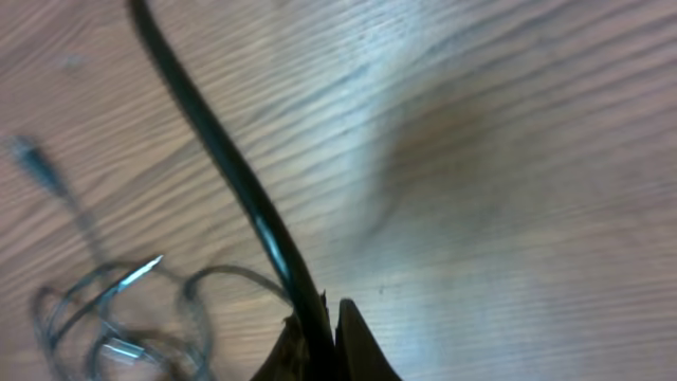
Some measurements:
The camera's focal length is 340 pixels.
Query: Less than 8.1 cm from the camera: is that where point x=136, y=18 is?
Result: no
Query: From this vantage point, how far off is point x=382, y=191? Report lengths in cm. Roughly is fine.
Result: Roughly 20 cm.
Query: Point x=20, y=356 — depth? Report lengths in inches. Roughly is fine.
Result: 13 in, roughly.
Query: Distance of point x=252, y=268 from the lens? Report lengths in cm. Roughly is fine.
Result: Its depth is about 24 cm.
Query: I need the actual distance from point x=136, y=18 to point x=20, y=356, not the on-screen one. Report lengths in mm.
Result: Close to 335 mm.
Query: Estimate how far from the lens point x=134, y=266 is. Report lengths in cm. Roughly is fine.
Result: Point x=134, y=266 sits about 26 cm away.
